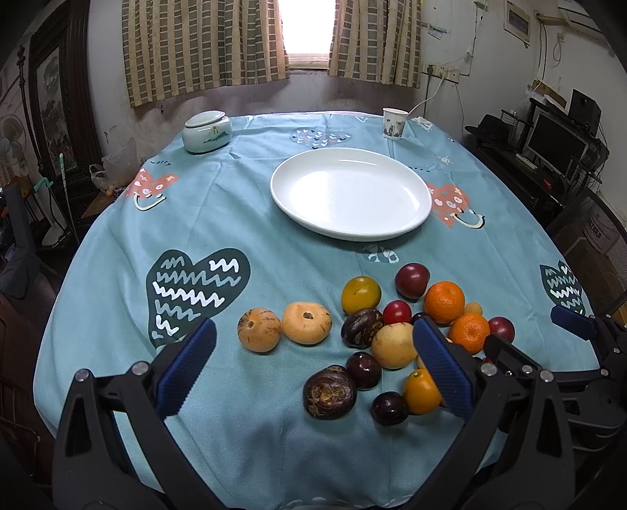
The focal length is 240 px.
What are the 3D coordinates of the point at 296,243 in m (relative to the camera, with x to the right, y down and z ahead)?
(-0.021, -0.007, 0.311)

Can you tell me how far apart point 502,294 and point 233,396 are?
0.34 meters

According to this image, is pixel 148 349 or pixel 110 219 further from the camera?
pixel 110 219

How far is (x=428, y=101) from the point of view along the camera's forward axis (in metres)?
1.05

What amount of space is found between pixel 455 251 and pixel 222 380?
33.7cm

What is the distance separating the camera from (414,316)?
0.721 feet

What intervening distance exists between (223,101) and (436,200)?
116.8cm

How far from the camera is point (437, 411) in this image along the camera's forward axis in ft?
0.53

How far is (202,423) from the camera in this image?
0.15 meters

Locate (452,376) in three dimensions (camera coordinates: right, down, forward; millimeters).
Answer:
(52, 47, 69)

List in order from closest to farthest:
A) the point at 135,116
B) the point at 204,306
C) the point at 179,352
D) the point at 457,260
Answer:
the point at 179,352 < the point at 204,306 < the point at 457,260 < the point at 135,116

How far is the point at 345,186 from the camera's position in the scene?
400 millimetres

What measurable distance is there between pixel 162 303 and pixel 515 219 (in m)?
0.61

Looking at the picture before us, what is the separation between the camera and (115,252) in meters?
0.28

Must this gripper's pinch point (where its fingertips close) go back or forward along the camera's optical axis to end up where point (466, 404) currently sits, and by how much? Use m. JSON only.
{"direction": "back", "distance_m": 0.075}

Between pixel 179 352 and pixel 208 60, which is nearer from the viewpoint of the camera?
pixel 179 352

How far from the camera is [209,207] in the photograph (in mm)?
364

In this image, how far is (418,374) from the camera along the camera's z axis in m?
0.17

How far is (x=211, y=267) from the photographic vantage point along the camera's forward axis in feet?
0.92

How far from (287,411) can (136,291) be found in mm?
230

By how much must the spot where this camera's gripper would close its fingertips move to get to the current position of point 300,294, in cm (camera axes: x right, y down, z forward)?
(-1.4, 1.4, 12.7)

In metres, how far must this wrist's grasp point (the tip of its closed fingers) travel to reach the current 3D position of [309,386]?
0.09

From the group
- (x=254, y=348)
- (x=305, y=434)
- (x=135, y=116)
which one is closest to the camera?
(x=305, y=434)

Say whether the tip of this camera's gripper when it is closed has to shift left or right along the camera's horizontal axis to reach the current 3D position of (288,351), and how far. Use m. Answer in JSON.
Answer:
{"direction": "left", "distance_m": 0.023}

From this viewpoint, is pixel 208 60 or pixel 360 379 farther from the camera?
pixel 208 60

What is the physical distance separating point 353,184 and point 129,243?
1.264 ft

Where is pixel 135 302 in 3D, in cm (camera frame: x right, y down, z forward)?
(-21.6, 6.5, 23.0)
